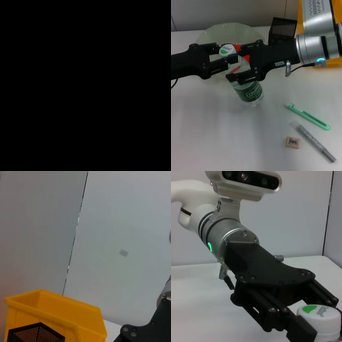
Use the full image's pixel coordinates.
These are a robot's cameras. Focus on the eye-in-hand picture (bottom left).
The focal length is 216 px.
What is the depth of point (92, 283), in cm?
83.0
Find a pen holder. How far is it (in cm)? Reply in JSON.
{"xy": [36, 333], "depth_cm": 42.2}
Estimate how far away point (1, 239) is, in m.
0.49
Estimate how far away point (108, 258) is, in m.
0.81
